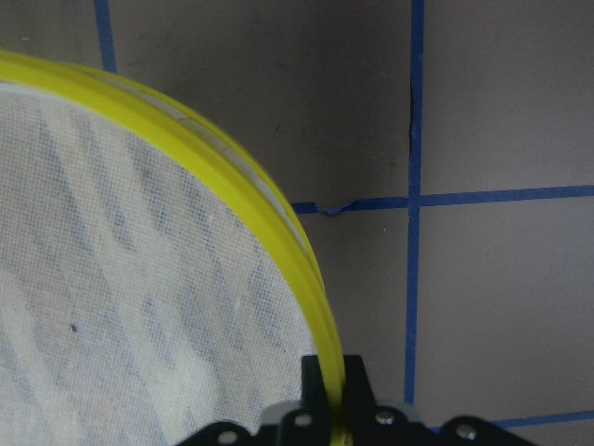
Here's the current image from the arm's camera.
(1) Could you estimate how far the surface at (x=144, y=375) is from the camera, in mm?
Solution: around 184 mm
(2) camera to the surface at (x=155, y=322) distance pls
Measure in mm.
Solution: around 176 mm
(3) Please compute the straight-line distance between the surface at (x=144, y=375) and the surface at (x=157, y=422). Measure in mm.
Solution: around 22 mm
